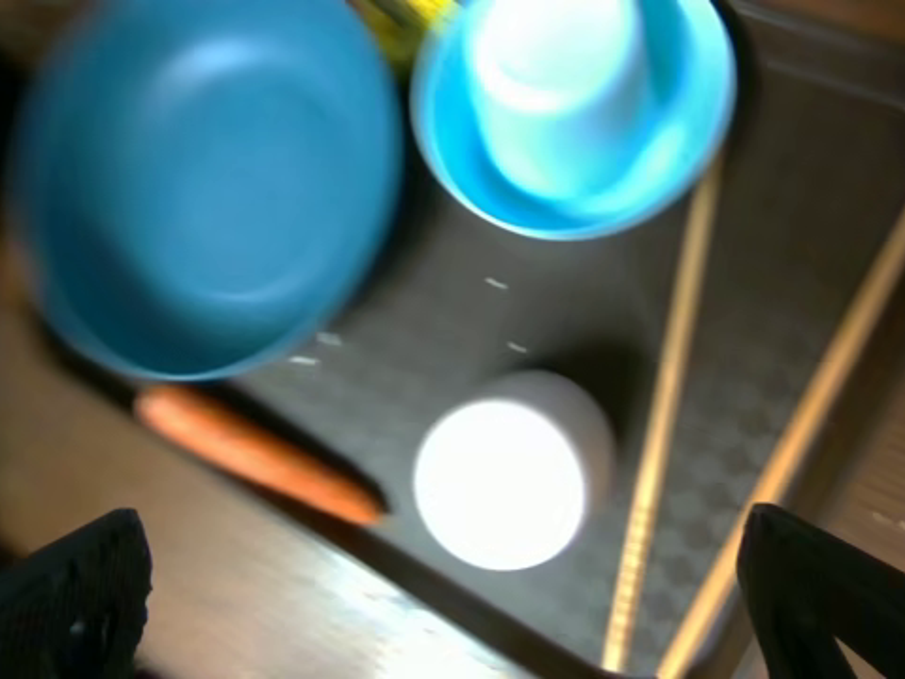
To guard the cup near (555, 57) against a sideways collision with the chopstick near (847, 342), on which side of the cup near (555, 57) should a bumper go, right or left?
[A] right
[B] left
[A] right
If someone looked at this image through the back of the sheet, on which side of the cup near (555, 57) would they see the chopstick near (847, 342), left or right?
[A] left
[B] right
[A] left
